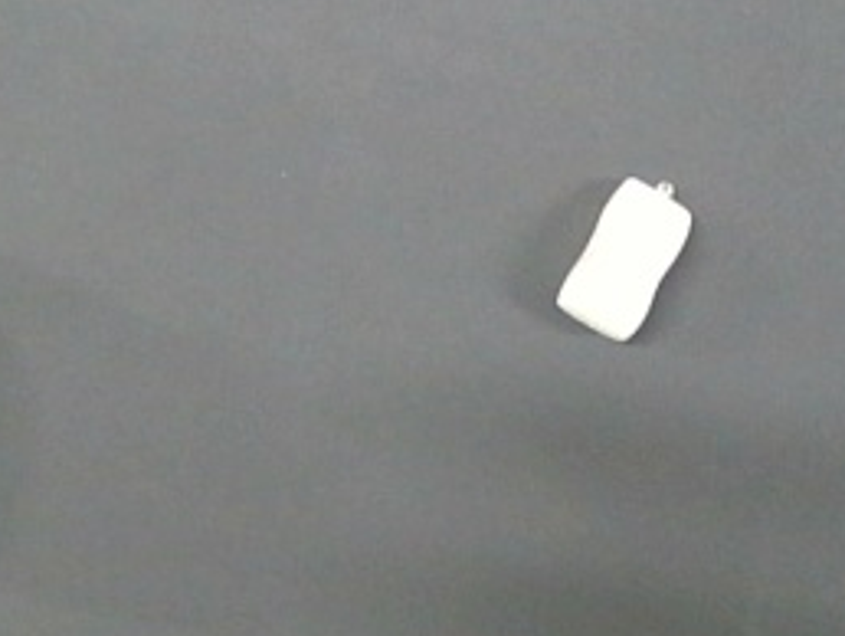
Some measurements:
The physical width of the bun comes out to 35 mm.
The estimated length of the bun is 70 mm.
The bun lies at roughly 526 mm from the camera.
